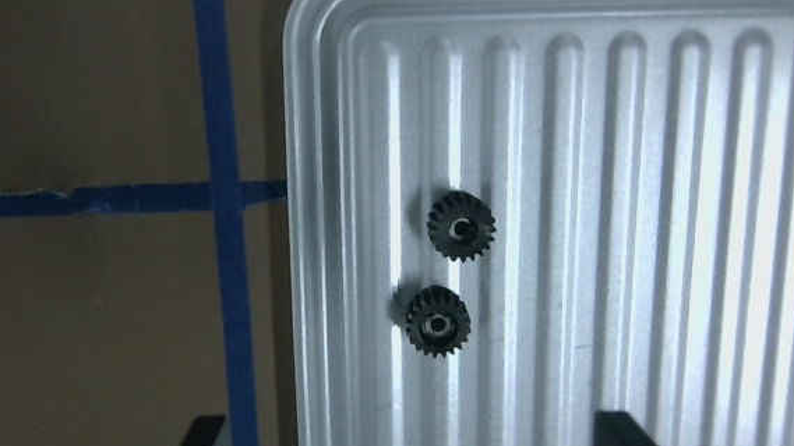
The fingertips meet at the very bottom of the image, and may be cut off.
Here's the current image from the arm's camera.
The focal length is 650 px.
how do i move the hand so it points straight at the ribbed metal tray at (x=330, y=144), left/right and up/down
A) right 0.02 meters, up 0.07 meters
B) left 0.02 meters, up 0.07 meters
C) left 0.02 meters, down 0.07 meters
D) right 0.02 meters, down 0.07 meters
Answer:
B) left 0.02 meters, up 0.07 meters
Tell me how much farther the gripper must advance to line up with the ribbed metal tray at (x=330, y=144).
A) 0.06 meters
B) 0.12 meters
C) 0.03 meters
D) 0.22 meters
Answer:
A) 0.06 meters
